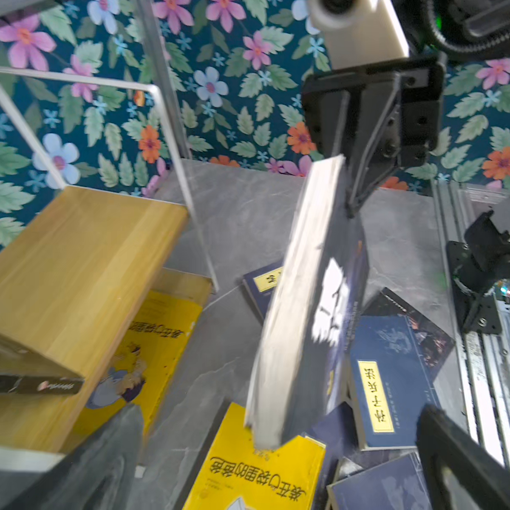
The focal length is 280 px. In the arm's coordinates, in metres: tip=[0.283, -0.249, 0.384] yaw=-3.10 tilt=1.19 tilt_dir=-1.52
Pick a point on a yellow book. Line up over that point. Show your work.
Yellow book: pixel (247, 479)
Where the gripper would land: (282, 449)
Gap right in the picture ~ -0.053 m
Gap up in the picture ~ 0.020 m, after correcting for the viewing angle (in raw pixels, the point is below the landing spot)
Picture right, in the arm's axes = (cos(yaw), sin(yaw)) = (cos(-3.10), sin(-3.10)) = (-0.999, -0.042)
Picture up, in the arm's axes = (-sin(yaw), cos(yaw)) = (0.042, -0.999)
Move = gap right * picture right + gap up * picture up = -0.053 * (-0.999, -0.042) + 0.020 * (0.042, -0.999) = (0.054, -0.018) m
Goal = tip + move = (0.283, -0.249) + (0.054, -0.018) = (0.337, -0.267) m
Length of the move = sqrt(0.054**2 + (-0.018)**2) = 0.057 m
Lined up already (within 0.02 m)? 0.057 >= 0.02, so no
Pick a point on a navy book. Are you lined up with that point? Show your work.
Navy book: pixel (392, 383)
Where the gripper would land: (282, 449)
Gap right in the picture ~ 0.157 m
Gap up in the picture ~ 0.124 m
Picture right, in the arm's axes = (cos(yaw), sin(yaw)) = (cos(-3.10), sin(-3.10)) = (-0.999, -0.042)
Picture up, in the arm's axes = (-sin(yaw), cos(yaw)) = (0.042, -0.999)
Move = gap right * picture right + gap up * picture up = 0.157 * (-0.999, -0.042) + 0.124 * (0.042, -0.999) = (-0.152, -0.130) m
Goal = tip + move = (0.283, -0.249) + (-0.152, -0.130) = (0.131, -0.379) m
Length of the move = sqrt((-0.152)**2 + (-0.130)**2) = 0.200 m
Lined up (within 0.02 m)? 0.200 >= 0.02, so no
